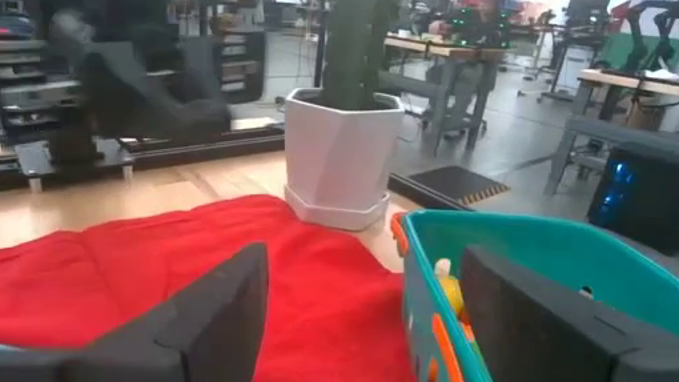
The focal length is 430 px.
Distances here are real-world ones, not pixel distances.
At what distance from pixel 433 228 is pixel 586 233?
0.381 ft

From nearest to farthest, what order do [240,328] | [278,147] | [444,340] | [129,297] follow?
[240,328] → [444,340] → [129,297] → [278,147]

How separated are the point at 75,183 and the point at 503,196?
2929 mm

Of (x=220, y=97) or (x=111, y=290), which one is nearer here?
(x=220, y=97)

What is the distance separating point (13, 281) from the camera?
339mm

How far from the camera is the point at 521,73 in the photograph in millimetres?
5103

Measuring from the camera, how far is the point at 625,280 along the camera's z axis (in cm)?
30.5

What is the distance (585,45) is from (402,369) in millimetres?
4952

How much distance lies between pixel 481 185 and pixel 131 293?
10.145 ft

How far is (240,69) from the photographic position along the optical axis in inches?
13.03

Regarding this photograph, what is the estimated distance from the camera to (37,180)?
0.496m

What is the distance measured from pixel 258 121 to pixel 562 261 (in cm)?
60.7

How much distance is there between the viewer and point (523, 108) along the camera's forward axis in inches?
210.06

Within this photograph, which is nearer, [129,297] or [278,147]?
[129,297]

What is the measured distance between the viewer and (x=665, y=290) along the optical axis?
0.902 feet

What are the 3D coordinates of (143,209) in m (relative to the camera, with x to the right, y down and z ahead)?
(-0.230, 0.022, 0.491)

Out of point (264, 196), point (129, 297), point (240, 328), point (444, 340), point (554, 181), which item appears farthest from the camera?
point (554, 181)

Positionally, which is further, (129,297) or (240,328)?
(129,297)

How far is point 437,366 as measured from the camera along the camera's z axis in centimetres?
24.0

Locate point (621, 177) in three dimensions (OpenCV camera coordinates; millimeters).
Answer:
(1644, -77, 2592)

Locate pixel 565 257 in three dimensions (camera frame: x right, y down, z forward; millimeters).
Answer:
(182, 54, 357)

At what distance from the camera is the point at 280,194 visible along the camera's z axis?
57.0 centimetres

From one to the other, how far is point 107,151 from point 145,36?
1.106 feet
